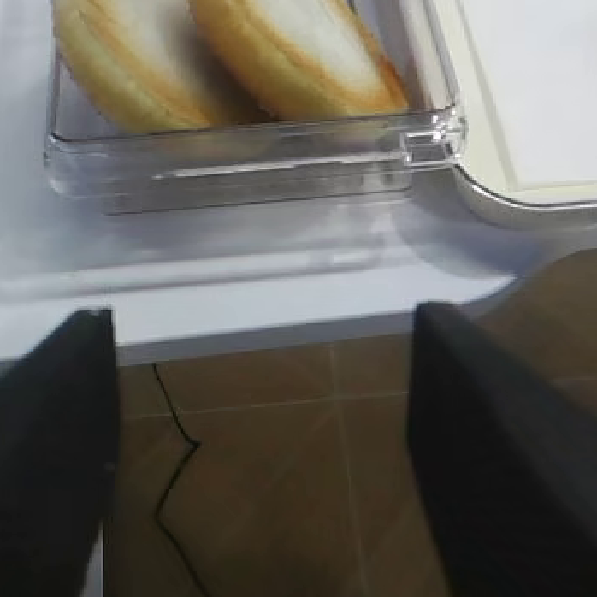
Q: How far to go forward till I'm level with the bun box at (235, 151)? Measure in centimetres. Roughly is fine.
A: 15 cm
